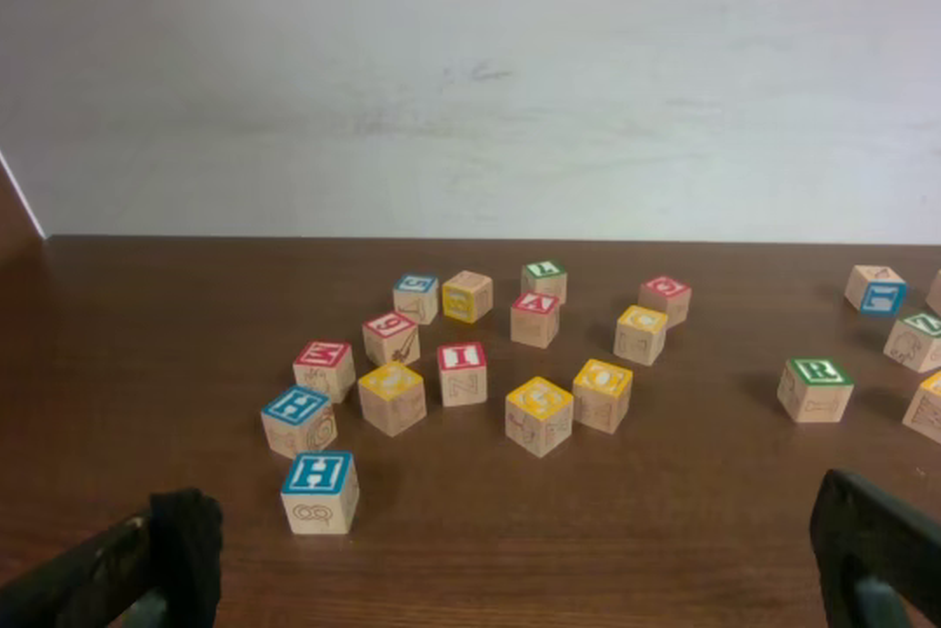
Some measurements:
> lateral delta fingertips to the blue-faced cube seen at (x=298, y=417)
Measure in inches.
left: 4.7 in
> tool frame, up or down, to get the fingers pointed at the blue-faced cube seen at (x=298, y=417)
down
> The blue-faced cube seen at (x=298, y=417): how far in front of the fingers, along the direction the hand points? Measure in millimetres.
201 mm
